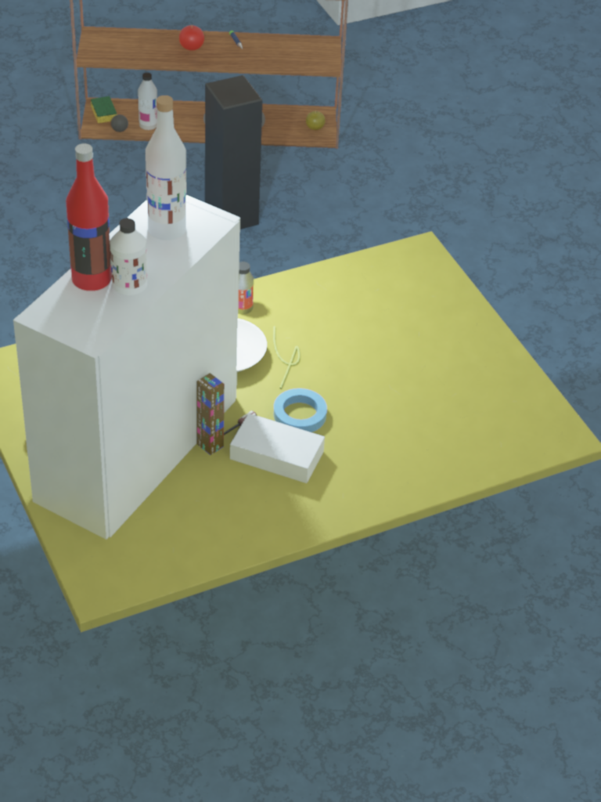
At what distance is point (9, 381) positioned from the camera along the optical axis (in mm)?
3681

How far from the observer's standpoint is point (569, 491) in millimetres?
4395

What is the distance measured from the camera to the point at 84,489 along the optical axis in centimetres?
330.5

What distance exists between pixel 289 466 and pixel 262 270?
157.8 cm

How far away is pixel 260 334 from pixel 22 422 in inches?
22.59

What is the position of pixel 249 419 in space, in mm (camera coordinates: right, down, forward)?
(-109, 39, 3565)

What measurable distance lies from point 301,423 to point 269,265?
1.47 meters

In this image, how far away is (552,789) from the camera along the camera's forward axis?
3753 mm

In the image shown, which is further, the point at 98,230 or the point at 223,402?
the point at 223,402

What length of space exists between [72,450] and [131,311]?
1.050 ft

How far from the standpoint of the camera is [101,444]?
318.1cm

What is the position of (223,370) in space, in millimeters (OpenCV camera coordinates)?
(-163, -65, 3543)

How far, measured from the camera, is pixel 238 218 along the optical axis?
3318mm

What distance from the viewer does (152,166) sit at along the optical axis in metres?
3.15

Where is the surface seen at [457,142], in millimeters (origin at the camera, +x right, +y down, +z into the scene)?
(513, -843, 5467)

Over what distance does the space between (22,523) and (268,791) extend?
0.99m

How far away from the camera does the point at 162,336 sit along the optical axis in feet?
10.56

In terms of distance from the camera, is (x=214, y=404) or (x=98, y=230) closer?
(x=98, y=230)

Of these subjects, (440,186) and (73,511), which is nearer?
(73,511)

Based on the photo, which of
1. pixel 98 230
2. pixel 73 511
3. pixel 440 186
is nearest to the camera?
pixel 98 230

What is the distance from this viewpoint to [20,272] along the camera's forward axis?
4.92m

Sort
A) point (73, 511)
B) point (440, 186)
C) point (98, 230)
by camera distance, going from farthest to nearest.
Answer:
point (440, 186), point (73, 511), point (98, 230)

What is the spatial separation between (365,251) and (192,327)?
844 millimetres
